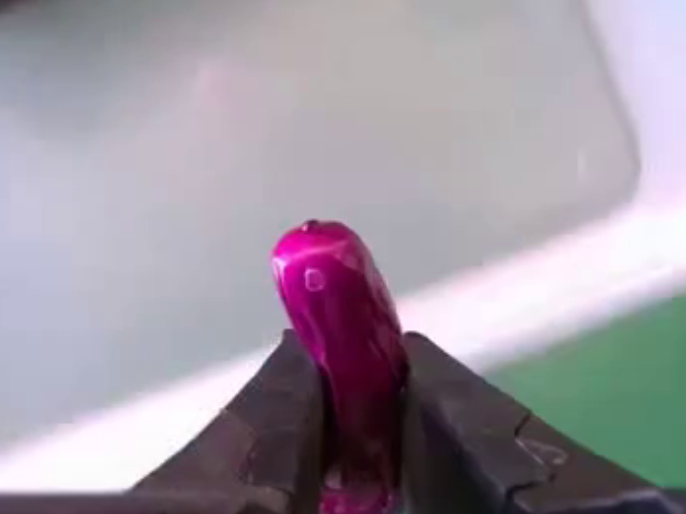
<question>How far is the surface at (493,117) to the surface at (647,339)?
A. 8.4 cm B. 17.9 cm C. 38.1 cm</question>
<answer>A</answer>
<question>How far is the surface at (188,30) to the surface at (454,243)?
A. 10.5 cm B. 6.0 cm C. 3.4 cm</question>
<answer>A</answer>
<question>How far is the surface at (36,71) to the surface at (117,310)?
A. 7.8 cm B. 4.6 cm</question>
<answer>A</answer>
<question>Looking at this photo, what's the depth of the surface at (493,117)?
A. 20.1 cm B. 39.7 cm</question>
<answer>A</answer>
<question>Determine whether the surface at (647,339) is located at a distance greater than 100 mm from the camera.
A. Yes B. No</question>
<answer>A</answer>
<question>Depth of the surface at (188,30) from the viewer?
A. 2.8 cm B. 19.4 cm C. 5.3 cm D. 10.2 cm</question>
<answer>B</answer>
